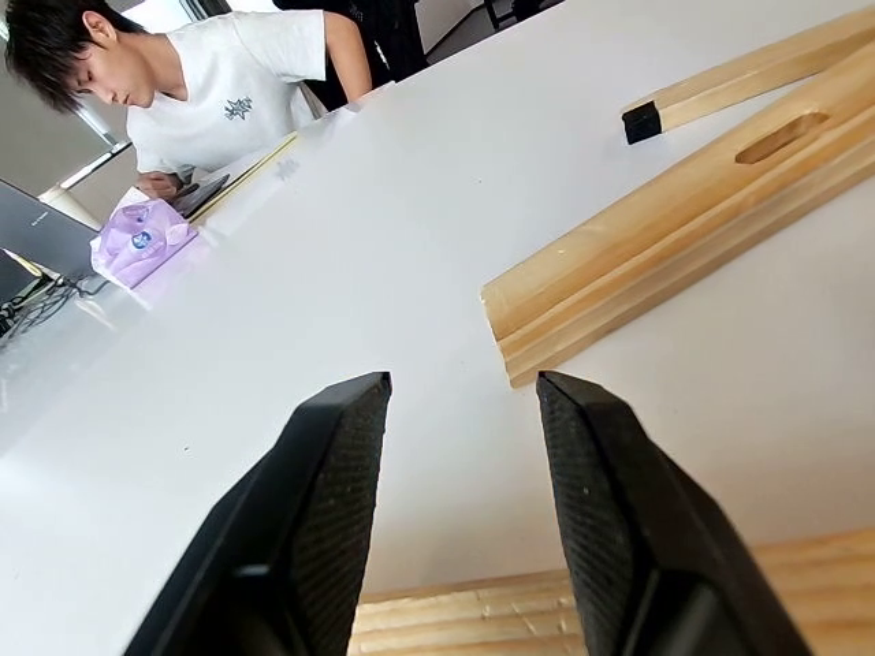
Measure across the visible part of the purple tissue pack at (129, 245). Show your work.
Real span ≈ 12.2 cm
Edges: (99, 273), (171, 209)
Span in the image = √((171 − 99)² + (273 − 209)²) = 96 px
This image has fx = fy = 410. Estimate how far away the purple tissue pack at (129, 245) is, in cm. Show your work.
Distance = focal length × real span / span in the image = 410 × 12.2 / 96 = 52.1 cm
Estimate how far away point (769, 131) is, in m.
0.131
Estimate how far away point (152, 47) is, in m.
0.846
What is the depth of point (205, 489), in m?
0.176
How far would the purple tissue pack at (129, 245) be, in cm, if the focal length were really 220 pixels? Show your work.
Distance = focal length × real span / span in the image = 220 × 12.2 / 96 = 28.0 cm
